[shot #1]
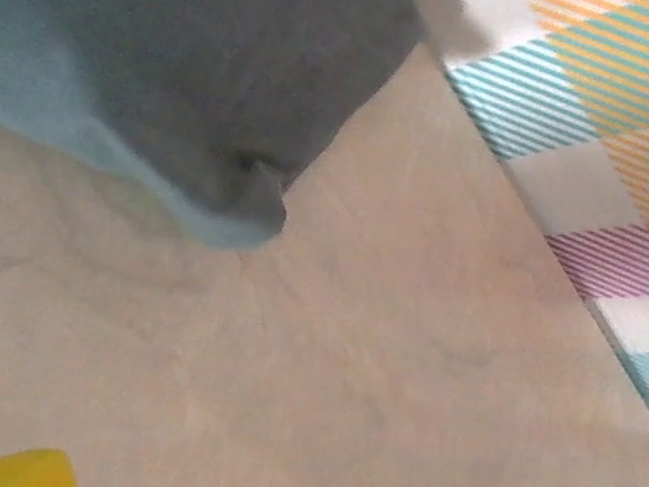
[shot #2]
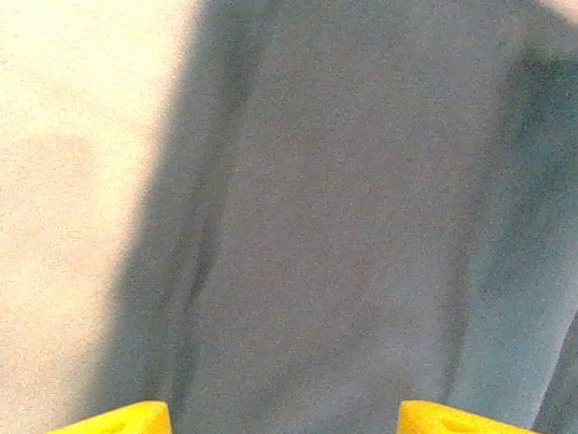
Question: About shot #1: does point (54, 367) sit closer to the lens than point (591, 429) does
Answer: Yes

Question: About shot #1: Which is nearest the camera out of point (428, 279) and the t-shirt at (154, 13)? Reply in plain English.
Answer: That would be the t-shirt at (154, 13).

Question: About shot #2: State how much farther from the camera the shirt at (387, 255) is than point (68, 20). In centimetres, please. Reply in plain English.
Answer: The shirt at (387, 255) sits 5.1 cm further back.

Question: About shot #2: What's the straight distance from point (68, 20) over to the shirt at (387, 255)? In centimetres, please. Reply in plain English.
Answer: 12.1 cm

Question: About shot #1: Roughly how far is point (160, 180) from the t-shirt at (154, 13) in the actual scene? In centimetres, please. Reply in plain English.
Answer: The distance is about 6.7 cm.

